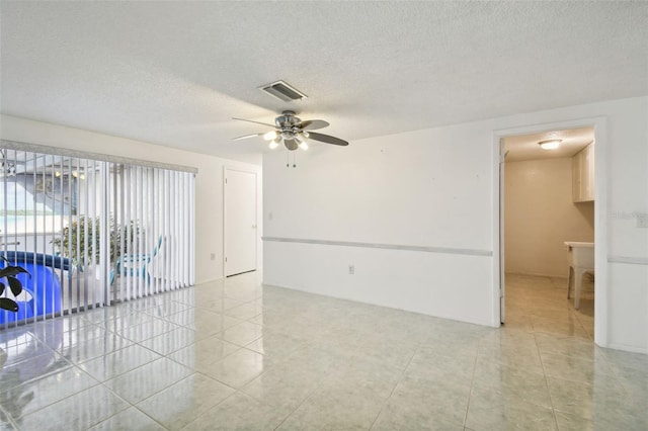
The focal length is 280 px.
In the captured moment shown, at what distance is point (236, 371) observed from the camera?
224 cm

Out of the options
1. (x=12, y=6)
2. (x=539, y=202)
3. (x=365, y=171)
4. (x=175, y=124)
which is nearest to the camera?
(x=12, y=6)

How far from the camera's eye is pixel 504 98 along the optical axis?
8.70 feet

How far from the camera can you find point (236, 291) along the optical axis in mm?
4555

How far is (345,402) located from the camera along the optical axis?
6.23 ft

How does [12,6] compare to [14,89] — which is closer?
[12,6]

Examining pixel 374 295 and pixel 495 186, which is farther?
pixel 374 295

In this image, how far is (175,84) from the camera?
2.35 metres

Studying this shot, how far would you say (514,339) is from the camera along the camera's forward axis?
286 cm

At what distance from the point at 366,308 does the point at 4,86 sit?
14.1ft

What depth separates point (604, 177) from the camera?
273cm

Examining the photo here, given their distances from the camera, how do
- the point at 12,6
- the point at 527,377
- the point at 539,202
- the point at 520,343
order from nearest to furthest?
the point at 12,6, the point at 527,377, the point at 520,343, the point at 539,202

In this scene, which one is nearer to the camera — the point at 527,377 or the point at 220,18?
the point at 220,18

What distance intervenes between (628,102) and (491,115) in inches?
44.2

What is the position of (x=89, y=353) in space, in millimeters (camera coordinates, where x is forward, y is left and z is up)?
(2516, 2105, -1241)

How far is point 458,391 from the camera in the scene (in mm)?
2012

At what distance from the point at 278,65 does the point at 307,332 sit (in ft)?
8.39

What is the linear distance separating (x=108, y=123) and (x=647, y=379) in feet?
18.9

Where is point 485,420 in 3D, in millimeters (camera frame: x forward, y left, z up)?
(1726, -995, -1263)

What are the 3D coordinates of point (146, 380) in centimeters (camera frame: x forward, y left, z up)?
(212, 135, -125)

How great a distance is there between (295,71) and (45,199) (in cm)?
337

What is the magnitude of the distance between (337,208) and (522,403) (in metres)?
3.05

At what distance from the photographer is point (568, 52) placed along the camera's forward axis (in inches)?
73.7
